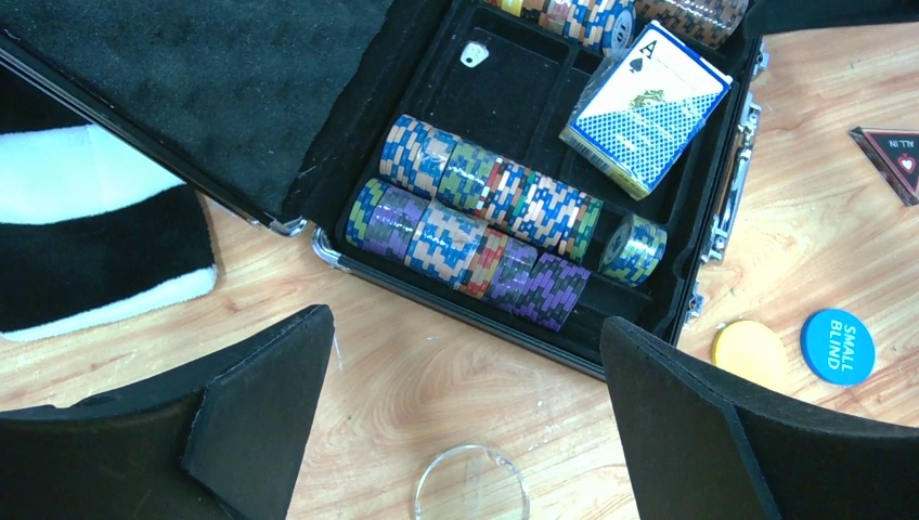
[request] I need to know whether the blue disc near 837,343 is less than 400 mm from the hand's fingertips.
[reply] Yes.
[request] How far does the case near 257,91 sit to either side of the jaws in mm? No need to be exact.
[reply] 102 mm to the left.
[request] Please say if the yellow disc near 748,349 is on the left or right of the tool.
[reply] Right.
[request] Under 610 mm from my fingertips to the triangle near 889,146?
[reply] Yes.
